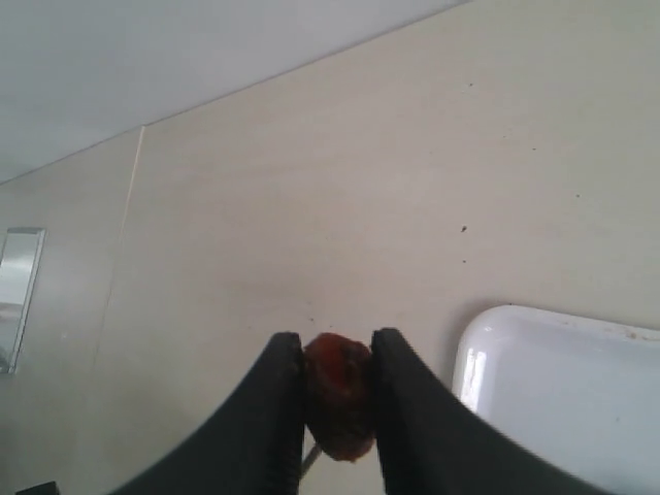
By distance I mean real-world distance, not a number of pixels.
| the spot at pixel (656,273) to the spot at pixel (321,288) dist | 22.6 centimetres |
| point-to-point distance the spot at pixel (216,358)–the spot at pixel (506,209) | 31.6 centimetres |
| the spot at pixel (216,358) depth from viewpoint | 48.6 centimetres |
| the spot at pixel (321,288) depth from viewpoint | 39.5 centimetres |
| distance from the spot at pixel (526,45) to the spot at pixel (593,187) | 10.2 centimetres |
